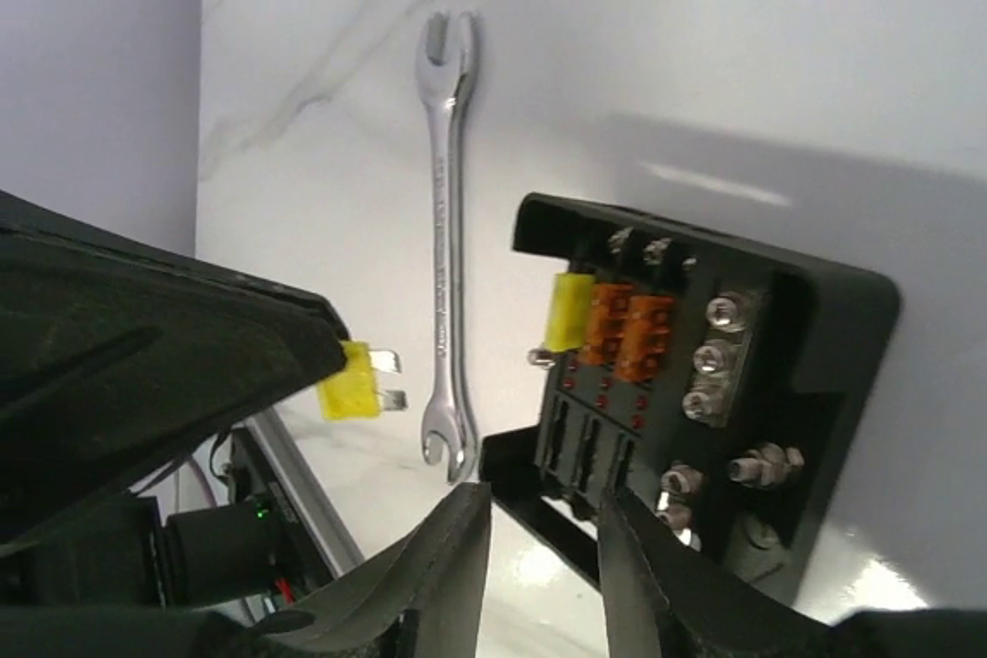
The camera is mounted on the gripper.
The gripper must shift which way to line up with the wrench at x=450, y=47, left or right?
left
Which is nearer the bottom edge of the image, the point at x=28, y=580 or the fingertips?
the point at x=28, y=580
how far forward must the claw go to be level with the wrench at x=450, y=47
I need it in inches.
7.1
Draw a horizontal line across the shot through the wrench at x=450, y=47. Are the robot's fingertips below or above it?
below
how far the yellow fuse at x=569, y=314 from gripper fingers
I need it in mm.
47
